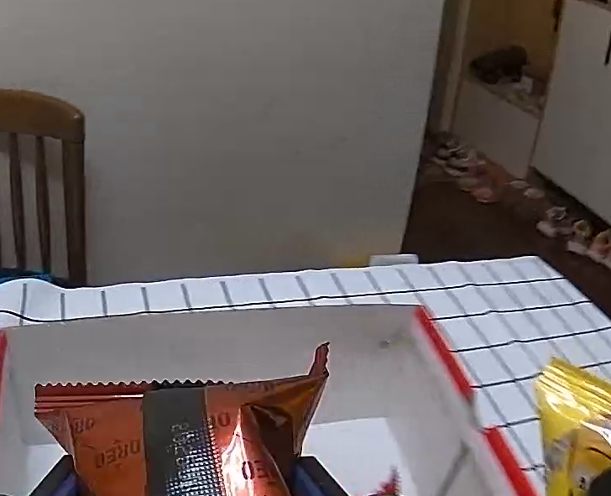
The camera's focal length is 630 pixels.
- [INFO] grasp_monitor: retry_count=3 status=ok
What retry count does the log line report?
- The log line reports a retry count of 3.
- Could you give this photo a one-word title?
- Snacktime
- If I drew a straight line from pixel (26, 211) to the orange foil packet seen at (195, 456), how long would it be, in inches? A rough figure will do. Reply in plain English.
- Straight-line distance, pixel (26, 211) to the orange foil packet seen at (195, 456): 43 inches.
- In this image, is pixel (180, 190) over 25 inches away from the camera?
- Yes
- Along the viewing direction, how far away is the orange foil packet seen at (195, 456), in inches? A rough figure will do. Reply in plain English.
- The z-distance from the camera to the orange foil packet seen at (195, 456) is 5 inches.
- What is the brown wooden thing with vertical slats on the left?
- The back of a chair
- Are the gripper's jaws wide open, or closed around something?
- Closed around something
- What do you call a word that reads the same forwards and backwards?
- A word that reads the same in both directions is called a palindrome.
